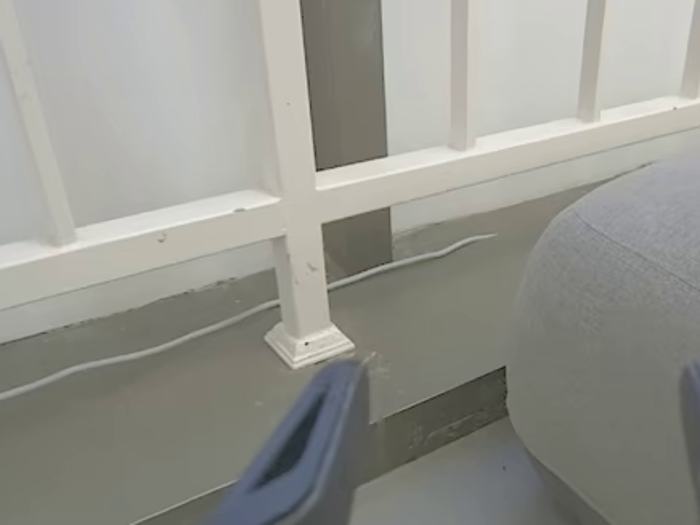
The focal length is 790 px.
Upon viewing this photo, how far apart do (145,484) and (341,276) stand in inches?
15.12

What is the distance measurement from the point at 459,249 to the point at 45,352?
49.8 cm

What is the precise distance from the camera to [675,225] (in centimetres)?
52.1

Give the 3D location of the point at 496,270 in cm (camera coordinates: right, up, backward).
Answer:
(18.5, -1.0, -98.1)

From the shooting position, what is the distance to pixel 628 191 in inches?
22.64

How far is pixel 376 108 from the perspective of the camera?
0.990 meters

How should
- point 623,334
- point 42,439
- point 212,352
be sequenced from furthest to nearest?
point 212,352 → point 42,439 → point 623,334

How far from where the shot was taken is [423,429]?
778mm

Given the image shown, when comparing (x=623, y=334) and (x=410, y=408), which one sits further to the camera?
(x=410, y=408)

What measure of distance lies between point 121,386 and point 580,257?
485mm

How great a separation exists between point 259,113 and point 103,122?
25.5cm

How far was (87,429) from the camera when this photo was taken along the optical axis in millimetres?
758

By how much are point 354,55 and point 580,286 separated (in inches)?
19.68

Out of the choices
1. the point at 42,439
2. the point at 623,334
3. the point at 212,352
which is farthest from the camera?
the point at 212,352

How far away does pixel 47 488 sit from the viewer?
0.692 m

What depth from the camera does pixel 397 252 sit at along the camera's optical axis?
40.65 inches

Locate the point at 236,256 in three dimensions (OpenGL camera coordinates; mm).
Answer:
(-132, 5, -983)

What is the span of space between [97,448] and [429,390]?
1.008 feet

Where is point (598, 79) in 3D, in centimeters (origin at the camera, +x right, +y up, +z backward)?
(28.3, 21.1, -88.7)

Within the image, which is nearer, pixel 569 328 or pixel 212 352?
pixel 569 328

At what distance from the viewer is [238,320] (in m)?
0.909

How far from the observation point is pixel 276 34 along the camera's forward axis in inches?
27.33
